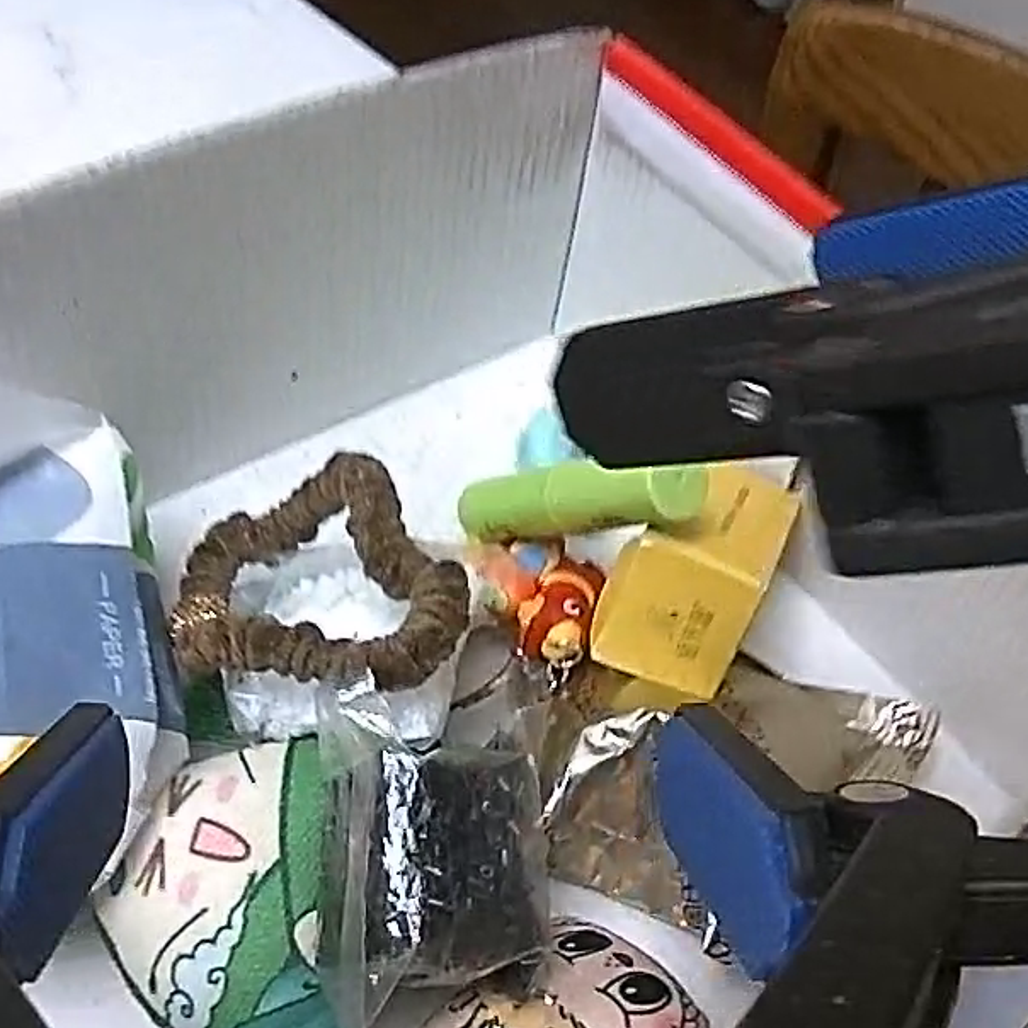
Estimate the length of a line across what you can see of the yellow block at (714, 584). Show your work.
True size ≈ 3.1 cm
Edges: (632, 545), (759, 606)
Size in the image = √((759 - 632)² + (606 - 545)²) = 141 px
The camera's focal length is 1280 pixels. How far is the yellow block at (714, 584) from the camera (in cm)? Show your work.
Distance = focal length × true size / size in the image = 1280 × 3.1 / 141 = 28.1 cm
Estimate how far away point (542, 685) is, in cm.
27.7
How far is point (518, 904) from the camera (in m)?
0.22
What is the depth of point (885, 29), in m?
0.54
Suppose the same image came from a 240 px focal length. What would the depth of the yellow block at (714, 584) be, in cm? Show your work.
Distance = focal length × true size / size in the image = 240 × 3.1 / 141 = 5.3 cm
